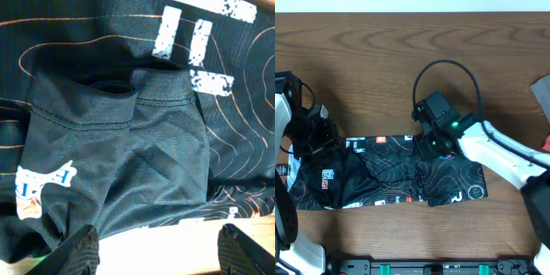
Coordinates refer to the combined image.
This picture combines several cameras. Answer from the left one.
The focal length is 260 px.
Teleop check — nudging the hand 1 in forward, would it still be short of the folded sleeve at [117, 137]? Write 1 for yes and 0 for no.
1
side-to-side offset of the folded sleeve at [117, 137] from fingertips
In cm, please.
2.0 cm to the left
